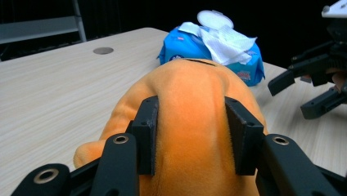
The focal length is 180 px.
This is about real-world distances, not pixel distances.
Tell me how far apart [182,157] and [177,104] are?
0.03 meters

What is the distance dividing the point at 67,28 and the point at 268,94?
2.10 meters

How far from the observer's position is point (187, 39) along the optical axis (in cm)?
34.7

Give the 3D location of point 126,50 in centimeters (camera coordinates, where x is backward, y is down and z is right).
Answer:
(-45.7, -12.2, -12.1)

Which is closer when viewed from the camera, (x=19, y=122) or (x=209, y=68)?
(x=209, y=68)

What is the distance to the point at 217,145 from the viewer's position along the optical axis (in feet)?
0.27

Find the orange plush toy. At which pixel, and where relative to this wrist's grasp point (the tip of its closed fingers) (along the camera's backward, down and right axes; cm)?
(192,94), offset (2.2, -0.9, 0.0)

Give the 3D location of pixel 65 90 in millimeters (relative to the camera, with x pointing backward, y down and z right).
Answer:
(-305, -14, -186)

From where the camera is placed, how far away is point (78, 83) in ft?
1.07

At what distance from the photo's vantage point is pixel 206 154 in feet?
0.26

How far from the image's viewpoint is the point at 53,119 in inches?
9.77

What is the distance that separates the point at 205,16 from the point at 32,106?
1.266 ft

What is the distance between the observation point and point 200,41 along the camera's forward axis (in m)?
0.35

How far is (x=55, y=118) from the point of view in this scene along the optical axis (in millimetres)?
250

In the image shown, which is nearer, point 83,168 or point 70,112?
point 83,168

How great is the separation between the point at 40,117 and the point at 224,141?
0.27 m

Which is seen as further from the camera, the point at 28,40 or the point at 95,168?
the point at 28,40

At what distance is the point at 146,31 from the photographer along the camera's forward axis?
1.985ft
